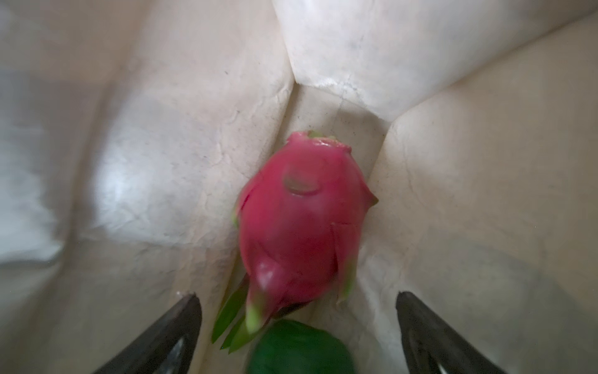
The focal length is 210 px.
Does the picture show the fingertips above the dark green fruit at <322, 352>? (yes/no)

Yes.

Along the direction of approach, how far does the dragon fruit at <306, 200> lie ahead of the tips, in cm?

Approx. 3.4cm.

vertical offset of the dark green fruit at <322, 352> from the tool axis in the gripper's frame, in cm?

It's 6.5cm down.

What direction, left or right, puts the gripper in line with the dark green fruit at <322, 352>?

For the dark green fruit at <322, 352>, it's right.

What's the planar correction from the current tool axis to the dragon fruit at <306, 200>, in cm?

Shift 0.5cm right and 3.1cm up.

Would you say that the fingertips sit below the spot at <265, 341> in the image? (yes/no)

No.

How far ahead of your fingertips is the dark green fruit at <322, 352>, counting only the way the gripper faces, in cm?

It's 1.4cm.

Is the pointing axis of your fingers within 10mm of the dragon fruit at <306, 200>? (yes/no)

No.

